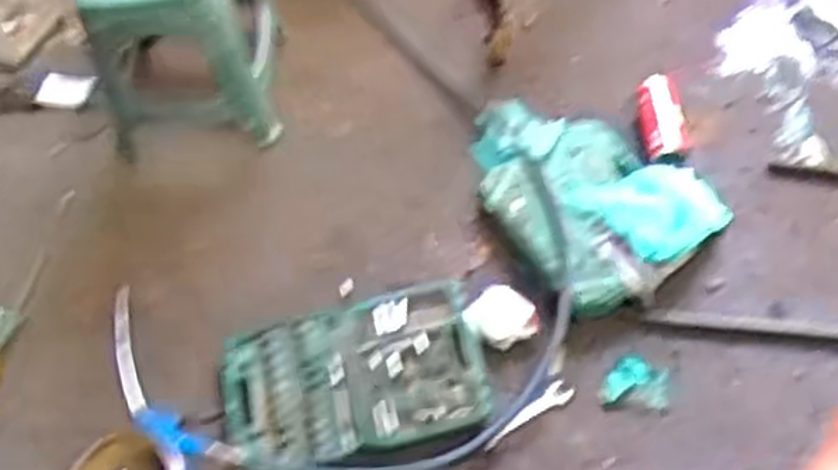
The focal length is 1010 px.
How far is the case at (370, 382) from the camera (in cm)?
154.3
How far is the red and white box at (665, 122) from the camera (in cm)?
177.6
